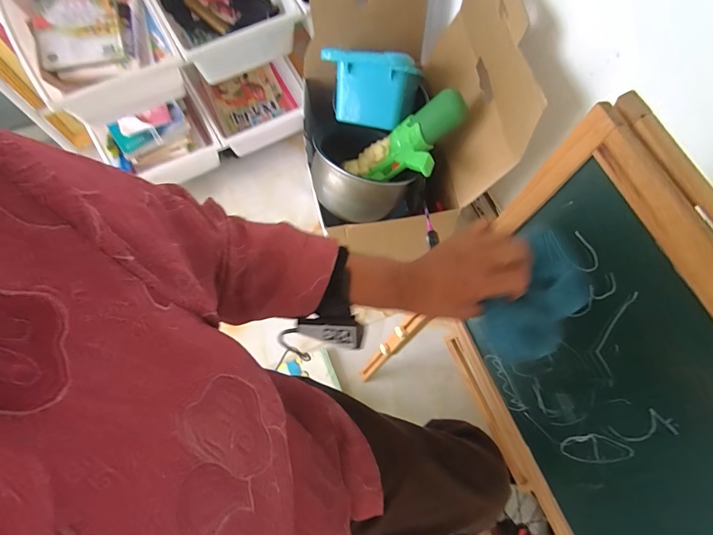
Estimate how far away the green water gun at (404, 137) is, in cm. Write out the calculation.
Opposite edges: (354, 175), (461, 95)
Real size ≈ 29.1 cm
Apparent size = √((461 - 354)² + (175 - 95)²) = 134 px
Focal length ≈ 380 px
Depth = focal length · real size / apparent size = 380 · 29.1 / 134 = 82.5 cm
